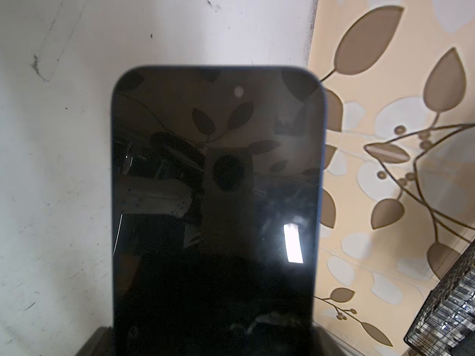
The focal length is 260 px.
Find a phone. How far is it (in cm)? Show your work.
Pixel: (220, 132)
Edges: (112, 246), (316, 246)
Apparent size = 316 − 112 = 204 px
Physical size ≈ 6.9 cm
Distance from the camera = focal length × physical size / apparent size = 260 × 6.9 / 204 = 8.8 cm
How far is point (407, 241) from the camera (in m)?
0.534
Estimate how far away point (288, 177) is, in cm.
8.2
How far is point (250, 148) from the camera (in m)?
0.081
